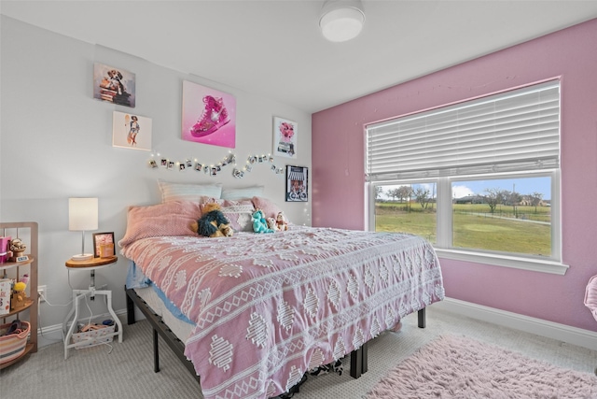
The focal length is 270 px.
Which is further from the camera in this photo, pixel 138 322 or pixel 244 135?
pixel 244 135

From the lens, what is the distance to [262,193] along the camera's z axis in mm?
3576

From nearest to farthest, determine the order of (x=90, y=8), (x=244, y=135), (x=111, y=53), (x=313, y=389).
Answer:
(x=313, y=389) < (x=90, y=8) < (x=111, y=53) < (x=244, y=135)

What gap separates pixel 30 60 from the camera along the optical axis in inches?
81.1

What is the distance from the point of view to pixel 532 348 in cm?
202

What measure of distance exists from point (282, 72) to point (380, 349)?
2728mm

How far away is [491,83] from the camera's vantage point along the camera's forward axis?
8.31ft

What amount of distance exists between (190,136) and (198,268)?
2.07 meters

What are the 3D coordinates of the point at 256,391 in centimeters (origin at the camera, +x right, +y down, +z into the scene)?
(-16, 73, 101)

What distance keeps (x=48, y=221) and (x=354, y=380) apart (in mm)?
2546

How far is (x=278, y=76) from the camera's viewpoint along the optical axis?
296 centimetres

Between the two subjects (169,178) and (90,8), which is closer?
(90,8)

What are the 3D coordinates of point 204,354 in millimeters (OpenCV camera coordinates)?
(-348, 575, 997)

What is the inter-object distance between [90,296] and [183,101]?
6.63ft

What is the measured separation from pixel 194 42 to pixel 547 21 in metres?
2.81

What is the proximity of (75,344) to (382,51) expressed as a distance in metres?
3.40

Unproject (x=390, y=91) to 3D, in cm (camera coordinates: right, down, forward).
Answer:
(112, -132, 327)

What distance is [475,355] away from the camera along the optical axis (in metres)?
1.87

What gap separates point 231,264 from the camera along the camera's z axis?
120 cm

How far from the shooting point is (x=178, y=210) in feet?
7.77

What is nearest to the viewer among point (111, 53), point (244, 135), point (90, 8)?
point (90, 8)

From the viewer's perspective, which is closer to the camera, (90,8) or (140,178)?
(90,8)

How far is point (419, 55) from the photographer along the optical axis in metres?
2.52
